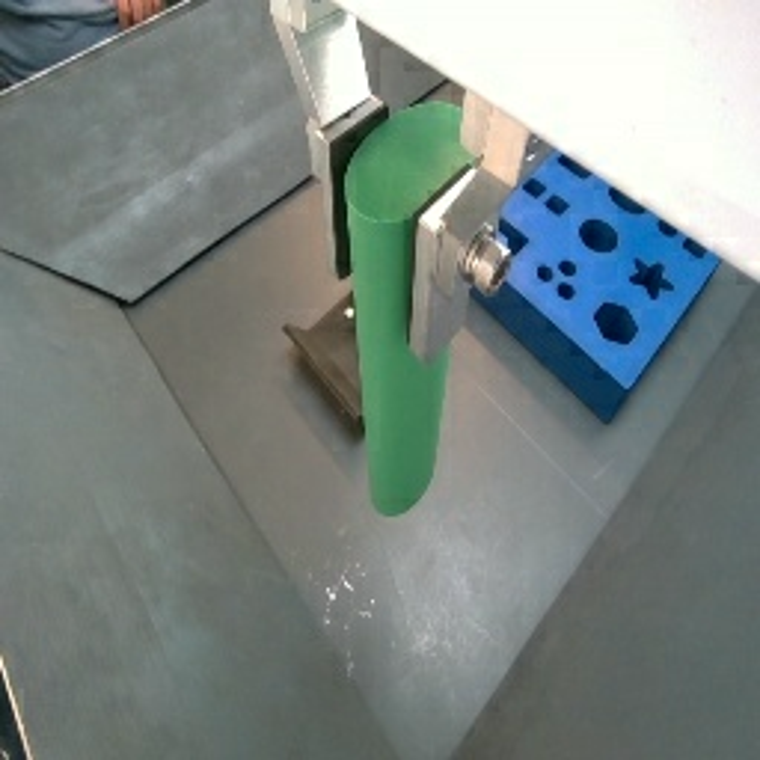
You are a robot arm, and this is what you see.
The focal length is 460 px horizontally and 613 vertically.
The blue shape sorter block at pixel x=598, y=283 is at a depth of 49.3 cm.
